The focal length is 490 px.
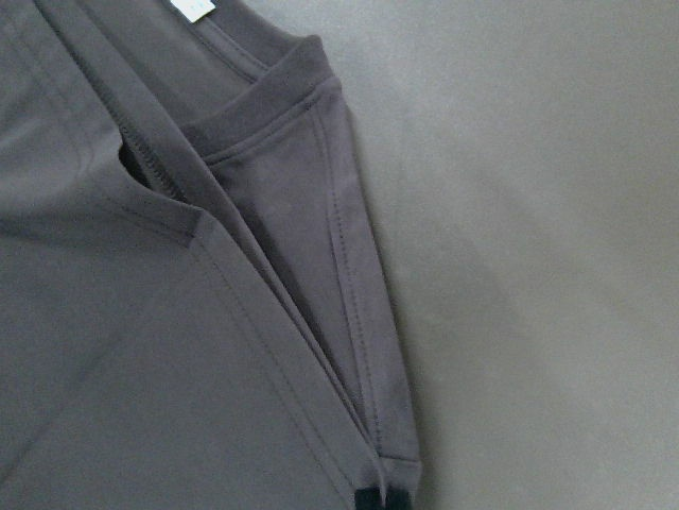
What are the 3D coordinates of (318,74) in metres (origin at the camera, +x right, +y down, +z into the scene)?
(-0.009, -0.073, 0.200)

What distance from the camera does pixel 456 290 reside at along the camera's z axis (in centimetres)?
19.1

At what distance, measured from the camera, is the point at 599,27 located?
7.20 inches

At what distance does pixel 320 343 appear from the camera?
0.19 m

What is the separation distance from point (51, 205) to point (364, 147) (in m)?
0.14

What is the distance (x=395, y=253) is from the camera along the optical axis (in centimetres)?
19.5

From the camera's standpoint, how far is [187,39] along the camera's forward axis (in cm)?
21.7

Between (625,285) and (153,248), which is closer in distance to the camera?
(625,285)

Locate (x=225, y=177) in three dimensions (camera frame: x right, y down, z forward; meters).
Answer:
(-0.049, -0.032, 0.208)

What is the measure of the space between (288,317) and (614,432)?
130mm

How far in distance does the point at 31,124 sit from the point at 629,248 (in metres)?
0.26

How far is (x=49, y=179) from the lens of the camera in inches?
8.51

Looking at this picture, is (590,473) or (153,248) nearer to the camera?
(590,473)

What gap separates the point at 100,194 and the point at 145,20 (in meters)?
0.08

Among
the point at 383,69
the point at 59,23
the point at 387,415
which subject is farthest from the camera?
the point at 59,23

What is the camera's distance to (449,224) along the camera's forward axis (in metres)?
0.19

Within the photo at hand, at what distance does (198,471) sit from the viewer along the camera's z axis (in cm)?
19.6

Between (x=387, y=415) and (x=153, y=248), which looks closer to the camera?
(x=387, y=415)

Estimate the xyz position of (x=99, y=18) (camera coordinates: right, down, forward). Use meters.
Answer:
(-0.111, -0.108, 0.225)

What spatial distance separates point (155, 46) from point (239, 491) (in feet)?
0.63

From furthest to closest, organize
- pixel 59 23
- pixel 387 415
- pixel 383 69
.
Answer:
pixel 59 23
pixel 383 69
pixel 387 415

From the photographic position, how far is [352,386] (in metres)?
0.18

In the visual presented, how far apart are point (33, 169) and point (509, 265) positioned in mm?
211
